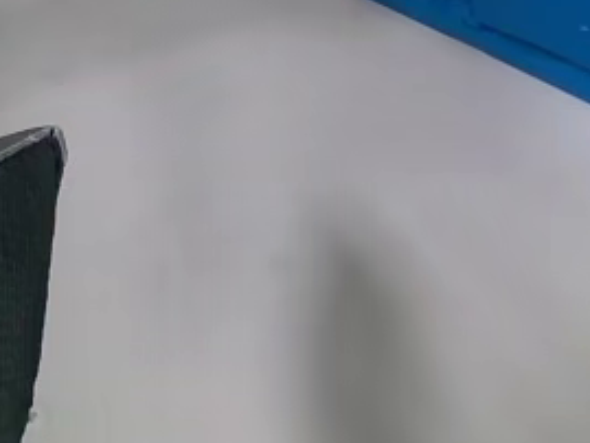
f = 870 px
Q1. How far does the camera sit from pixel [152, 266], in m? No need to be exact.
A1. That's 0.19 m.

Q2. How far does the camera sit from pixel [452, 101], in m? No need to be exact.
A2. That's 0.22 m.

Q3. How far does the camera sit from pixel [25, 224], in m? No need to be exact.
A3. That's 0.09 m.

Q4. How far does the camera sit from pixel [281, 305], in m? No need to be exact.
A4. That's 0.18 m.

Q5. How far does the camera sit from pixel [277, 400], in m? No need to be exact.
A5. That's 0.17 m.

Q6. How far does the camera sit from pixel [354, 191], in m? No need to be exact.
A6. That's 0.20 m.

